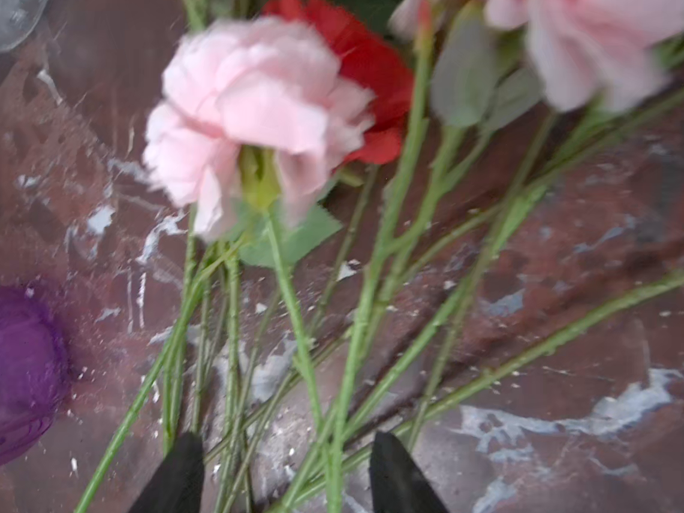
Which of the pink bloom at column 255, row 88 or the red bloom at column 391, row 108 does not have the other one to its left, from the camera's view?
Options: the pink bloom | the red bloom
the pink bloom
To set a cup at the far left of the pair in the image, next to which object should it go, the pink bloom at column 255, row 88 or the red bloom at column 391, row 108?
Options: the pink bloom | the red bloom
the pink bloom
